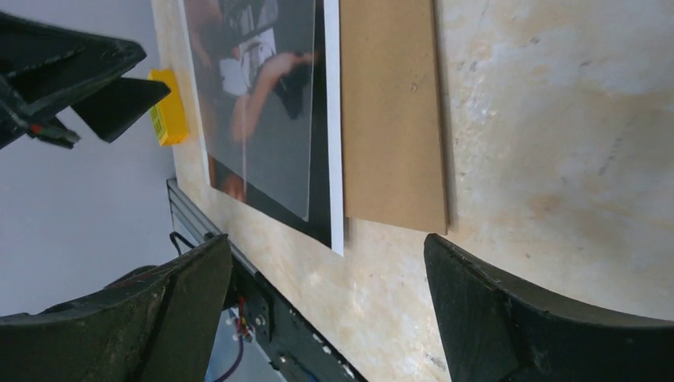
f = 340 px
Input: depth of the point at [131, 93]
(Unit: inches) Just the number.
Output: 12.6
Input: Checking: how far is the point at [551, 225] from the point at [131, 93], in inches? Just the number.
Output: 13.8
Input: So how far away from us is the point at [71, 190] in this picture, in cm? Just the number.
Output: 58.1
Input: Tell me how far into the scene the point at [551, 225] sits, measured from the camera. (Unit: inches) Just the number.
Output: 6.0
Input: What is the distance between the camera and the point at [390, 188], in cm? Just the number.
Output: 22.0
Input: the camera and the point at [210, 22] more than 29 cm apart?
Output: yes
